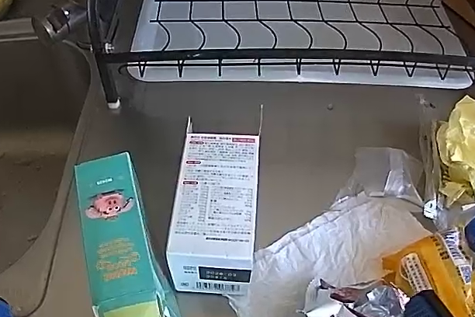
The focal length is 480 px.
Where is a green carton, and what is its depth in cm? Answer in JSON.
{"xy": [125, 261], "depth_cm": 28.7}
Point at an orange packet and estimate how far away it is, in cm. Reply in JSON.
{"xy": [438, 273], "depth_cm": 31.5}
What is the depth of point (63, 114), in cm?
71.1
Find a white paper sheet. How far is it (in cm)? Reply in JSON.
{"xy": [320, 261], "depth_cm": 36.9}
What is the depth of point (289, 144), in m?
0.447
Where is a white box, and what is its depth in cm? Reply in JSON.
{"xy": [213, 214], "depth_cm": 33.3}
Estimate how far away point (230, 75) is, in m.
0.463
